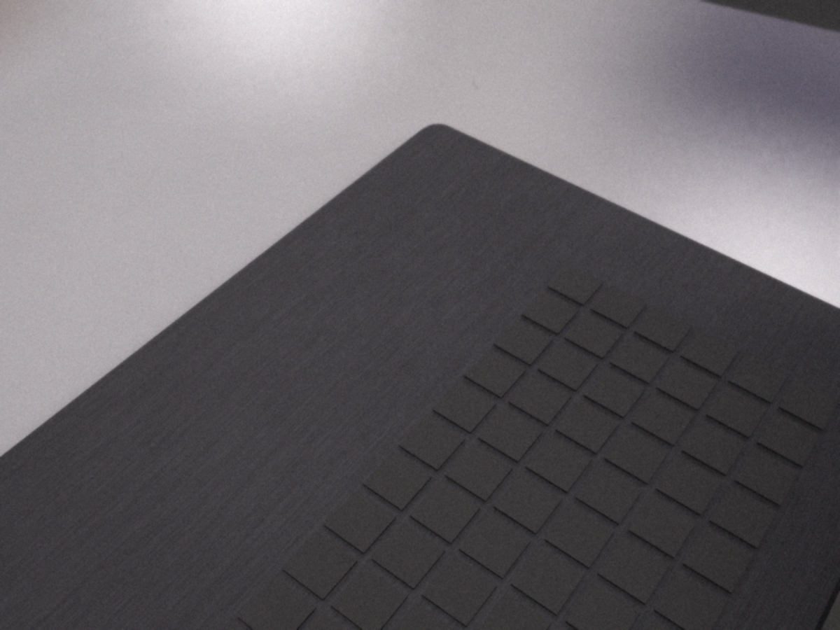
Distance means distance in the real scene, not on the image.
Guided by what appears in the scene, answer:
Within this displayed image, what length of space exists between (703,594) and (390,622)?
0.307ft

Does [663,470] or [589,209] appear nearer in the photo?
[663,470]

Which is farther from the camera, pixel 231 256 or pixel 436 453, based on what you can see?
pixel 231 256

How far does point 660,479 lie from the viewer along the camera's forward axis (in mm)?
310

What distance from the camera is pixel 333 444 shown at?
0.315 m

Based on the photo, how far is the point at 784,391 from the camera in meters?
0.337

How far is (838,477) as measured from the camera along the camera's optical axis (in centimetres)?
31.3

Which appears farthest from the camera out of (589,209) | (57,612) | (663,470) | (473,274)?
(589,209)

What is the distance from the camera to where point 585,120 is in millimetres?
465

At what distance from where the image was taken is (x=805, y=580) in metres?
0.287

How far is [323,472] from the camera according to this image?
308mm

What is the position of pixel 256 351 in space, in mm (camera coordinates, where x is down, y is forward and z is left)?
(13, 342, 59)

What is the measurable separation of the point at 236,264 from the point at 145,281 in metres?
0.036

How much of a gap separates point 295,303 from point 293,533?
0.322 ft

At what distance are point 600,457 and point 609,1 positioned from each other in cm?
32.8

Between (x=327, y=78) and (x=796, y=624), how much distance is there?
335 mm

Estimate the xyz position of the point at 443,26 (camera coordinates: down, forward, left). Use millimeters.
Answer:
(-159, 521, -13)

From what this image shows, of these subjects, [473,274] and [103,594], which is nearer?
[103,594]

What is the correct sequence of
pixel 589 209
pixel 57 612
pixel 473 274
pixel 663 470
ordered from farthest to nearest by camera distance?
pixel 589 209, pixel 473 274, pixel 663 470, pixel 57 612

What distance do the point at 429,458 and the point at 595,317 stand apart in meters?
0.091

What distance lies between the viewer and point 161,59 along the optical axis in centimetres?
49.0

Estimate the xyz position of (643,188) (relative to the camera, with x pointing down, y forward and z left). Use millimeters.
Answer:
(-58, 431, -102)

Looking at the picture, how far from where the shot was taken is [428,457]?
312 mm
